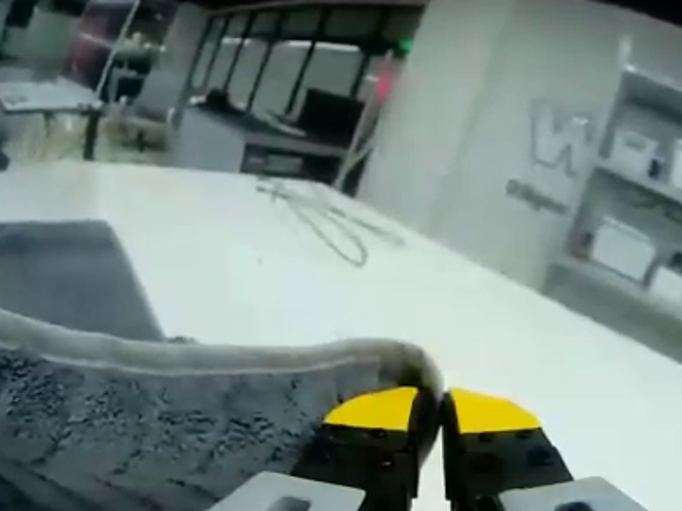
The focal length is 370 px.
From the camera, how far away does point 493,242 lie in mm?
2502

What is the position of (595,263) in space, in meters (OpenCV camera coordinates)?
(1.427, 0.074, 1.739)

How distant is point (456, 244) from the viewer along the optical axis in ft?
8.83

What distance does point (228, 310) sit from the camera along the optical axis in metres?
0.42

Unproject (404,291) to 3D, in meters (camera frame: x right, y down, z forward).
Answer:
(0.108, 0.062, 0.628)

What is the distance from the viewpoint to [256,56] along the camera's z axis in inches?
193.94

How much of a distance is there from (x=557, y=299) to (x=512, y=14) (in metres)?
2.13

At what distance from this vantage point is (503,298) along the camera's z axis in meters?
0.72

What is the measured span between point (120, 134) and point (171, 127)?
0.80m

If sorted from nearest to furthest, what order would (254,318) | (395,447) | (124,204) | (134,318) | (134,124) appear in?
(395,447), (134,318), (254,318), (124,204), (134,124)

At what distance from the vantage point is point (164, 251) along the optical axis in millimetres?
493

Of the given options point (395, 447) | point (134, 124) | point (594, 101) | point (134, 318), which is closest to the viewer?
point (395, 447)

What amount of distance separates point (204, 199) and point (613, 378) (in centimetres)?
86.0

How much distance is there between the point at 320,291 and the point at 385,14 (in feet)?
13.28

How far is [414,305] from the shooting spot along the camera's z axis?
58.3cm

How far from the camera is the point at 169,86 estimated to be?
10.618 feet

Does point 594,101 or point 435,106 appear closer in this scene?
point 594,101

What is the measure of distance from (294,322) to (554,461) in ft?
1.31

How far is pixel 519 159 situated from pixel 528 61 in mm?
761

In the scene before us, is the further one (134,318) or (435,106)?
(435,106)

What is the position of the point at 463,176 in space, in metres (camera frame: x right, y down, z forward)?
(0.904, -0.588, 2.597)

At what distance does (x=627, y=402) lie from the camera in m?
0.41
